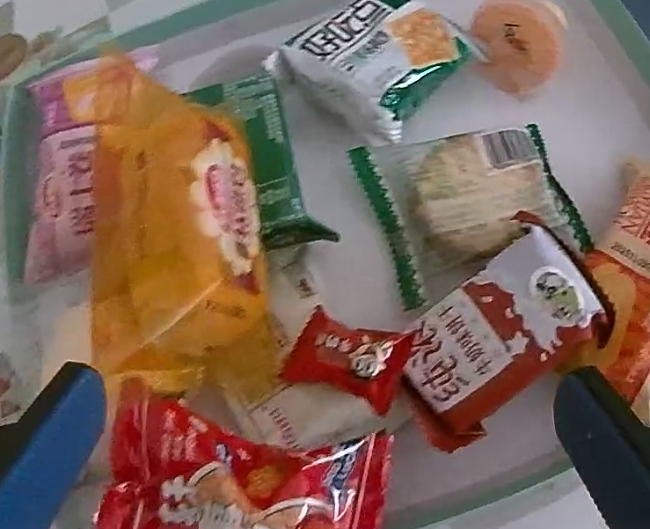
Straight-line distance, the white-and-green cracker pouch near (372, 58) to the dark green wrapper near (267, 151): 2.2 inches.
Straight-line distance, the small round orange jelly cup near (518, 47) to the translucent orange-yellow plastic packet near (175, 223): 6.3 inches.
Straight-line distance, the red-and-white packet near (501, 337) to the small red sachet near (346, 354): 1.9 inches.
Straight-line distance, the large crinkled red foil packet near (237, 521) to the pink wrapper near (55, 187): 5.7 inches.
